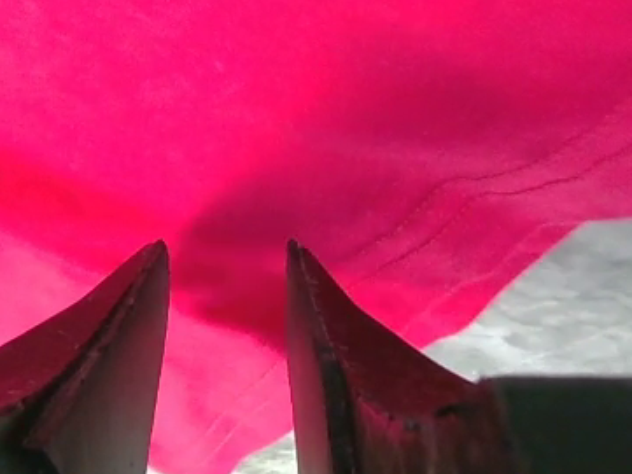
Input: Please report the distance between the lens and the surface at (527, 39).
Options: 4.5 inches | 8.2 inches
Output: 4.5 inches
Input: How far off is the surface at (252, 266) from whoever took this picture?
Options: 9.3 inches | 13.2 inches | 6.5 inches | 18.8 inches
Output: 6.5 inches
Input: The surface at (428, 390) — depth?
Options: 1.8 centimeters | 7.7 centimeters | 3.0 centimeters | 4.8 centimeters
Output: 7.7 centimeters
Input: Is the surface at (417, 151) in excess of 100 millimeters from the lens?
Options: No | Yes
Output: Yes
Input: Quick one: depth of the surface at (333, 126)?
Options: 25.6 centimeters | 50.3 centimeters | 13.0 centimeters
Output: 13.0 centimeters
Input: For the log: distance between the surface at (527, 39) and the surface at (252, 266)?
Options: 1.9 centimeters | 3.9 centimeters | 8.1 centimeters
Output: 8.1 centimeters
